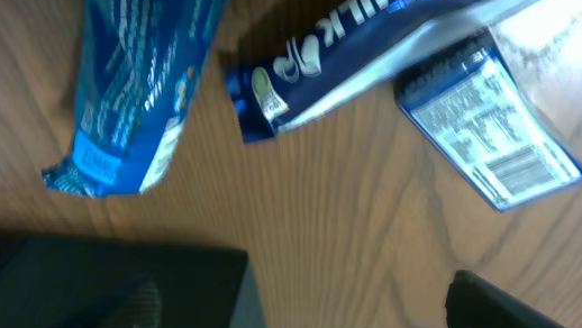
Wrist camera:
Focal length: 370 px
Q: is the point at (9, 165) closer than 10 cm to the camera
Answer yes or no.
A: no
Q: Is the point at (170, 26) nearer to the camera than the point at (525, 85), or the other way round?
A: point at (170, 26)
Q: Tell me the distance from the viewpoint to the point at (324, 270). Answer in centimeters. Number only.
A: 25.2
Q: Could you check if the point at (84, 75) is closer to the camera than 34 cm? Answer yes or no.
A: yes
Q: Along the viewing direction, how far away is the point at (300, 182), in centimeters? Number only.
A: 20.1
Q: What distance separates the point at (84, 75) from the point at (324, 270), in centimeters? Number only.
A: 18.5
